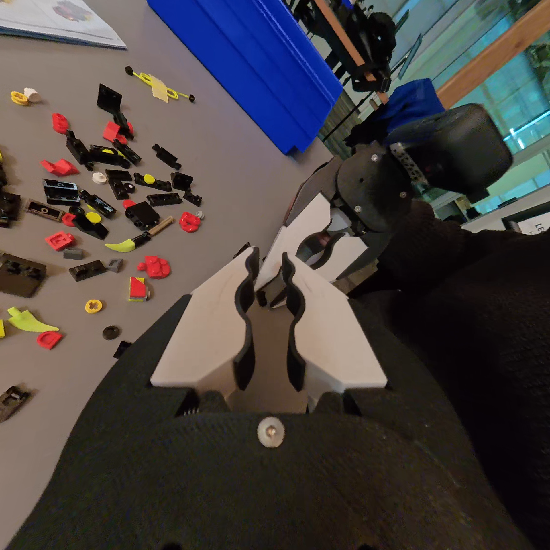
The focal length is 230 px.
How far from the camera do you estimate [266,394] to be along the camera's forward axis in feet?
0.61

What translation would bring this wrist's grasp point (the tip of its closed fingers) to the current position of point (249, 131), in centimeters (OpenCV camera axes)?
(-3.9, -20.2, 19.5)

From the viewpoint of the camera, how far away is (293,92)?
326 millimetres

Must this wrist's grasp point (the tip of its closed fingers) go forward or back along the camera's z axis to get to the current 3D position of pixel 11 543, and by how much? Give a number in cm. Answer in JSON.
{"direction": "back", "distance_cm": 11.5}

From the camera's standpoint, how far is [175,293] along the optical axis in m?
0.17

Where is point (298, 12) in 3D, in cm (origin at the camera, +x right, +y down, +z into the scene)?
(13.6, -154.9, 136.1)

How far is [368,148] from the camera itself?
18.9 centimetres

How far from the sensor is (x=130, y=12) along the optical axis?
28.0cm

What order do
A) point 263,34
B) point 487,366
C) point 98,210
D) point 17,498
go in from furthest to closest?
point 263,34 → point 487,366 → point 98,210 → point 17,498

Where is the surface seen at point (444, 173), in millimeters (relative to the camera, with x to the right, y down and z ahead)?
(98, -59, 134)

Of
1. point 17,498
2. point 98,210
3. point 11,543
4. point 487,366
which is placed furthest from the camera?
point 487,366

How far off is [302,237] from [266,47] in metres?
0.28

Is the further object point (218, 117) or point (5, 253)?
point (218, 117)

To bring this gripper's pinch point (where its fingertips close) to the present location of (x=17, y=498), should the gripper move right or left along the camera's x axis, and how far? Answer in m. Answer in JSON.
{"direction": "left", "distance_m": 0.104}

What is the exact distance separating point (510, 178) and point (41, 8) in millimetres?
5365

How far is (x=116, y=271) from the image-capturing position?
14.9 centimetres

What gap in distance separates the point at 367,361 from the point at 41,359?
151mm

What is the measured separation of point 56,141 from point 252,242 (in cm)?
16.7

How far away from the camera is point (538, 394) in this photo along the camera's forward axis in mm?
148

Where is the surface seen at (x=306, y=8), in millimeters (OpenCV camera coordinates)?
(185, -1542, 1335)

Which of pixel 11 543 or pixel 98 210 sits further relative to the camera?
pixel 98 210

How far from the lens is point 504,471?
0.466 ft

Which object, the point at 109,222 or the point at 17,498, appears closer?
the point at 17,498

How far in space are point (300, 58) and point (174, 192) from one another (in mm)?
435

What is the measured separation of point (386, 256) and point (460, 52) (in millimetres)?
5719

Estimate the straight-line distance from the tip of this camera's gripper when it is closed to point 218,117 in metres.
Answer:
0.26

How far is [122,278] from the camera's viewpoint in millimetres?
152
